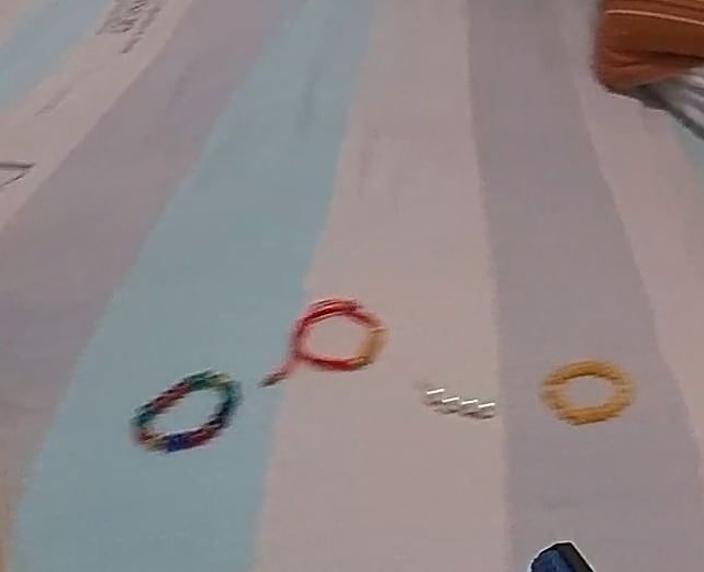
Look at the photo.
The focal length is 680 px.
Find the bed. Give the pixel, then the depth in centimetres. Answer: <356, 179>, 67.5 centimeters
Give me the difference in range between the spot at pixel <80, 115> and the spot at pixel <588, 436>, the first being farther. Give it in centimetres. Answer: 32.7 centimeters
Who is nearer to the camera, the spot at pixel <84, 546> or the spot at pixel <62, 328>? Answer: the spot at pixel <84, 546>
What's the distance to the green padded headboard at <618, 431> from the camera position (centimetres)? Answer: I can't tell, because I don't see any green padded headboard.
